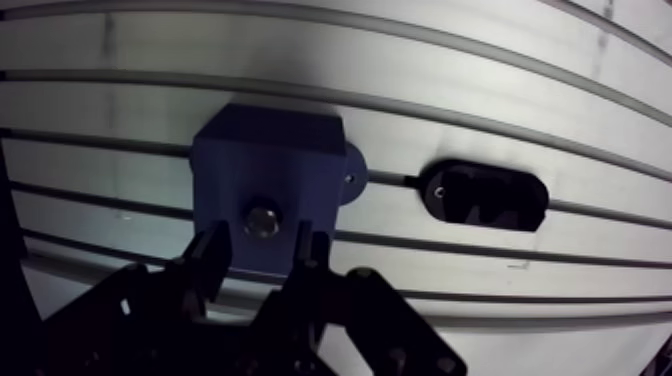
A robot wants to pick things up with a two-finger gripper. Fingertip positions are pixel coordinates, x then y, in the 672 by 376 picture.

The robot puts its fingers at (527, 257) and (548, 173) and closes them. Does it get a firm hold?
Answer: No

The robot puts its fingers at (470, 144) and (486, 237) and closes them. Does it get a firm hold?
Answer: Yes

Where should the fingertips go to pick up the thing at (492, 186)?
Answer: [[481, 239], [491, 144]]

